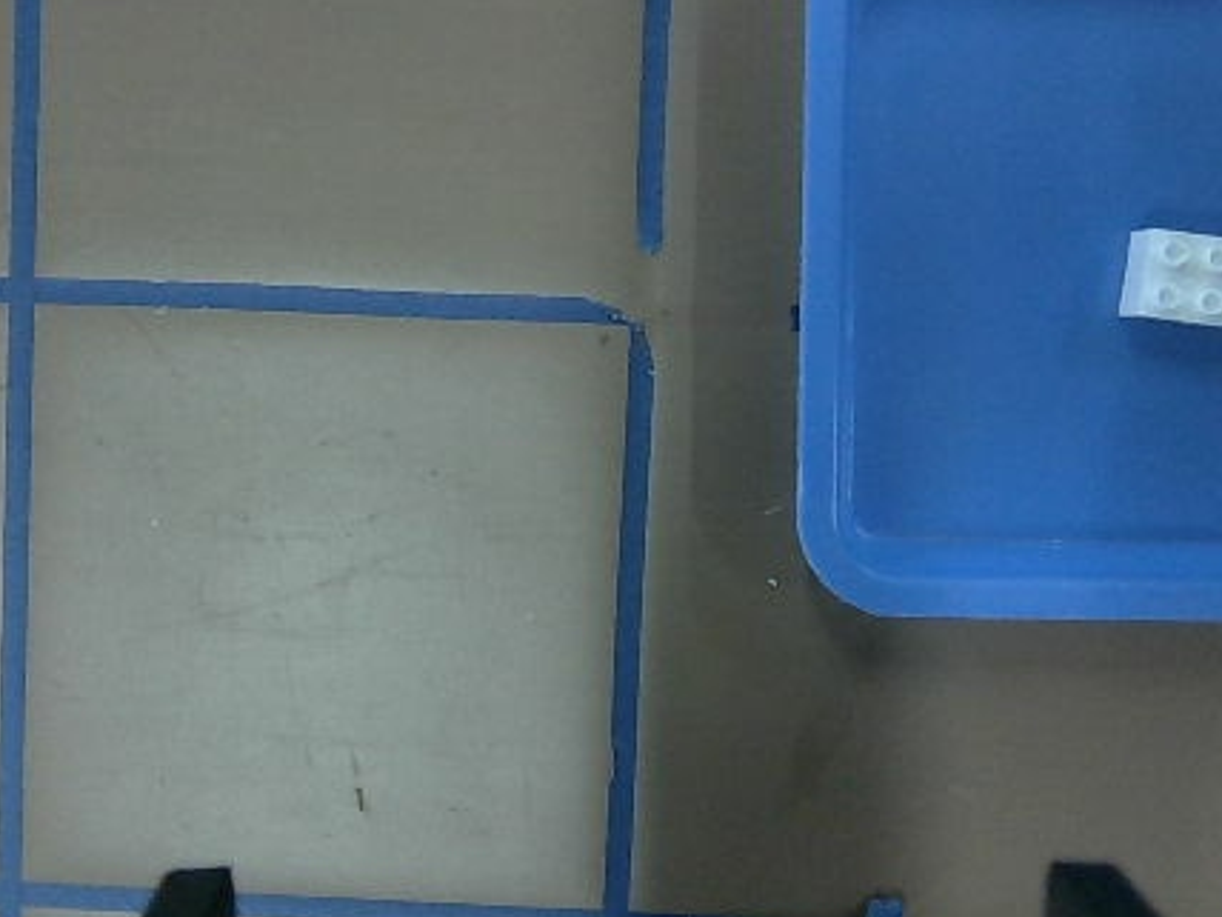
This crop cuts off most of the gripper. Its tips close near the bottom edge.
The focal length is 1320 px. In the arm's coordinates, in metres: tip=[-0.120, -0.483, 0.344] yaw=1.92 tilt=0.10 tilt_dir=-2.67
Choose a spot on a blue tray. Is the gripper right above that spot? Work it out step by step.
Blue tray: pixel (1066, 58)
Spot straight below the gripper: (596, 543)
Offset right in the image ≈ 0.180 m
Offset up in the image ≈ 0.181 m
Image right, in the arm's axes = (cos(yaw), sin(yaw)) = (cos(1.92), sin(1.92)) = (-0.342, 0.940)
Image up, in the arm's axes = (-sin(yaw), cos(yaw)) = (-0.940, -0.342)
Move = offset right × image right + offset up × image up = 0.180 × (-0.342, 0.940) + 0.181 × (-0.940, -0.342) = (-0.232, 0.107) m
Goal = tip + move = (-0.120, -0.483) + (-0.232, 0.107) = (-0.352, -0.376) m
Length of the move = √((-0.232)² + 0.107²) = 0.255 m
Lined up (within 0.02 m)? 0.255 ≥ 0.02, so no
